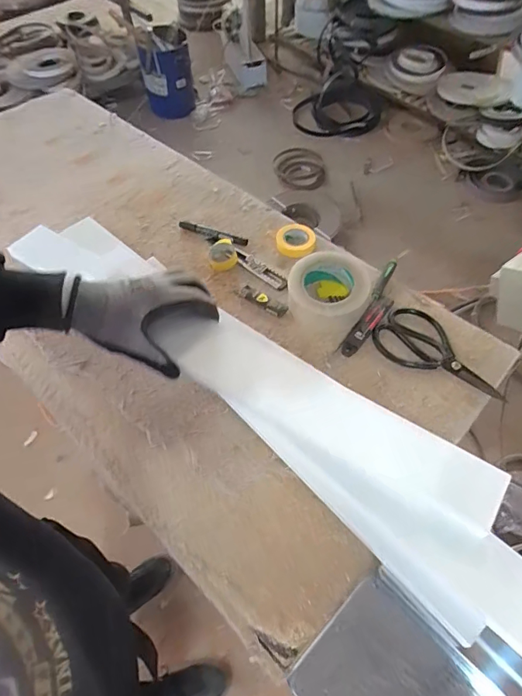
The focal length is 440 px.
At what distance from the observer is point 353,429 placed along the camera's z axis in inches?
18.29

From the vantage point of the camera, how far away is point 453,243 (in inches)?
79.11

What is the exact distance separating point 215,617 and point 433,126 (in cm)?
244.0

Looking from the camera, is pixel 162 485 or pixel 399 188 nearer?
pixel 162 485

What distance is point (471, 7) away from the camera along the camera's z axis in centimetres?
195.4

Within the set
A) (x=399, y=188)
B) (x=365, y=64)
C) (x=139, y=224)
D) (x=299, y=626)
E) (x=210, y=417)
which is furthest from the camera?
(x=365, y=64)

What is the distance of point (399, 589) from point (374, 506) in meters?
0.082

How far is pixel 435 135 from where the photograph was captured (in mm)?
2298

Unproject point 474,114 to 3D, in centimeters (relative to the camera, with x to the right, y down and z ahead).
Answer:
(109.1, -119.5, 225.1)

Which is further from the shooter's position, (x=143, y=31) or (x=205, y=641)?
(x=143, y=31)

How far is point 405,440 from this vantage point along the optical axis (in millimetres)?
462

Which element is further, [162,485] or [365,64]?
[365,64]

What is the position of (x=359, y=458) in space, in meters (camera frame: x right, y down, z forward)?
(0.104, 0.117, 0.466)

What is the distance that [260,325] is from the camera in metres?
0.668

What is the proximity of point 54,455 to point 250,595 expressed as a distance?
51.45 inches

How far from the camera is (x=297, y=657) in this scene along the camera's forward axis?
43.5 centimetres

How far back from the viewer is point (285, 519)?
0.504 m

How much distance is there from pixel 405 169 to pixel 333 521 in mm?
2150

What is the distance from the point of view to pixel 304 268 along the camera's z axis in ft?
2.189

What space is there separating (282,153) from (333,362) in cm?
200.9

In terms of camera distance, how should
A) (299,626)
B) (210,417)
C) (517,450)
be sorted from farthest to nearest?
(517,450)
(210,417)
(299,626)

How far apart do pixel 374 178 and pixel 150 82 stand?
137.2 centimetres

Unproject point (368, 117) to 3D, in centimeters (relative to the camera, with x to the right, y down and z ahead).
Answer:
(58.3, -125.3, 239.0)
